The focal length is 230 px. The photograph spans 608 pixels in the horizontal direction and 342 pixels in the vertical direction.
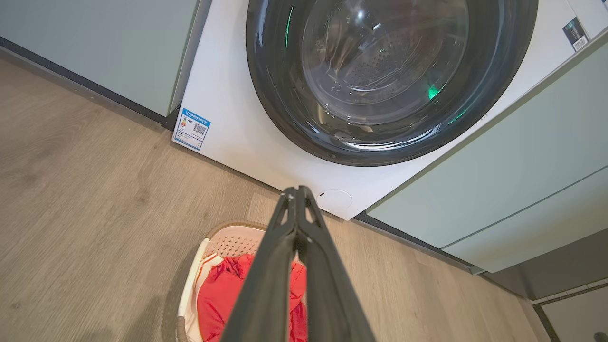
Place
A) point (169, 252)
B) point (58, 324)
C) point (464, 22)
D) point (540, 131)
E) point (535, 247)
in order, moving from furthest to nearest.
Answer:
point (535, 247) > point (540, 131) > point (169, 252) > point (464, 22) > point (58, 324)

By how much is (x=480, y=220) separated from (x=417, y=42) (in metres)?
0.703

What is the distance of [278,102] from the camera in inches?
18.89

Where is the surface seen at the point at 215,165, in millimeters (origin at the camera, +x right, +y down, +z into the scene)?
(-252, 5, 674)

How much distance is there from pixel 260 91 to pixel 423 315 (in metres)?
0.885

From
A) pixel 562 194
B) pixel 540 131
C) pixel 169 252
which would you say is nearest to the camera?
pixel 169 252

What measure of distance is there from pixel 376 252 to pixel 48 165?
93.4cm

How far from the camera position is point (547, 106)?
1.634 feet

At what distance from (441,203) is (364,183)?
290 mm

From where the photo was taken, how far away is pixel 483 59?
1.349 feet

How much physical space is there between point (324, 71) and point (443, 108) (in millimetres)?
259

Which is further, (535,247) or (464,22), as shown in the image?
(535,247)

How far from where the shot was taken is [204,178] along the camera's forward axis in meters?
0.628

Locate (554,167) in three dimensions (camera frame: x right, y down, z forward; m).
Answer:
(0.714, 0.011, 0.627)

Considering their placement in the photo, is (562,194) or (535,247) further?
(535,247)

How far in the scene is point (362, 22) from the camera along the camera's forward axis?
0.414 meters

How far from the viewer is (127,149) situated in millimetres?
561

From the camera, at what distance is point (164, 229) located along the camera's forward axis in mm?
494

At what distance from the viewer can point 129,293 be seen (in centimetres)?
39.1

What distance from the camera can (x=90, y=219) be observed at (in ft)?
1.402

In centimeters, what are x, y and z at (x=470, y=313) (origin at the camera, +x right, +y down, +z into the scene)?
(69.4, 62.1, 92.9)

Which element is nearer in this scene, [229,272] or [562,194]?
[229,272]

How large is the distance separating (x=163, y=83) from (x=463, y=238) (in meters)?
1.111
